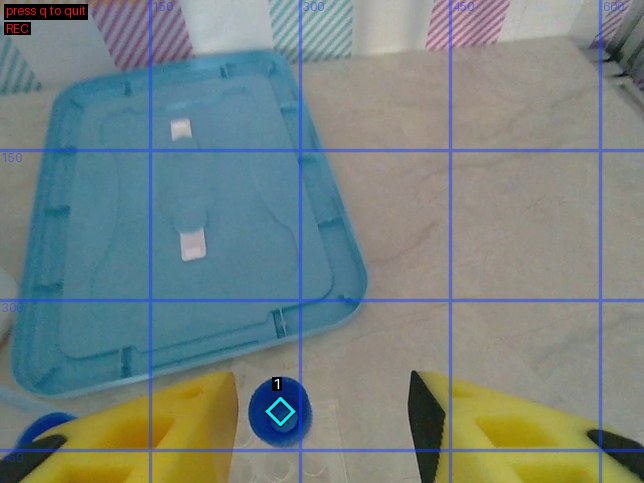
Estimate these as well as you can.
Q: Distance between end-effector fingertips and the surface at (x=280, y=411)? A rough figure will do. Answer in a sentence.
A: The surface at (x=280, y=411) sits 2 centimetres from the gripper's fingertips.
